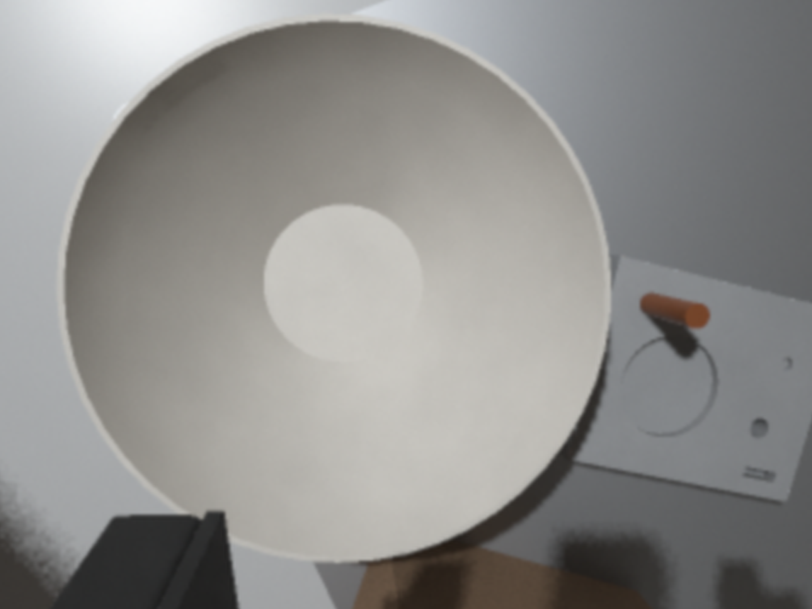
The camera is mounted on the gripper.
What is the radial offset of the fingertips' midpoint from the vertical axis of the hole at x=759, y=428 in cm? 15.8 centimeters
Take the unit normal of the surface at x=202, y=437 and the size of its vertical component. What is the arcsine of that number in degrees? 33°
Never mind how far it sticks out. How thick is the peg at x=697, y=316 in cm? 0.9 centimeters
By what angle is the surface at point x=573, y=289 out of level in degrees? 61°
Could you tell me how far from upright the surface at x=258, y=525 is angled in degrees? 24°
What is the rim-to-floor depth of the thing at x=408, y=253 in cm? 7.2 centimeters
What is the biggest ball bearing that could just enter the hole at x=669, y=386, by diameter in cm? 4.3 centimeters
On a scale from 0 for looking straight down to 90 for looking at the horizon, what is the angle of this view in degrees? 8°
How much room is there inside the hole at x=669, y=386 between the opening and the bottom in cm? 0.5 centimeters
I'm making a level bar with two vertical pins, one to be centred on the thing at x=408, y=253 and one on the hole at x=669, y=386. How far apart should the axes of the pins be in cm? 14.0 centimeters
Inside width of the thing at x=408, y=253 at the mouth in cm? 16.2 centimeters
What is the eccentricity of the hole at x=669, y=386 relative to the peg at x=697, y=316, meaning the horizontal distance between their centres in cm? 3.6 centimeters
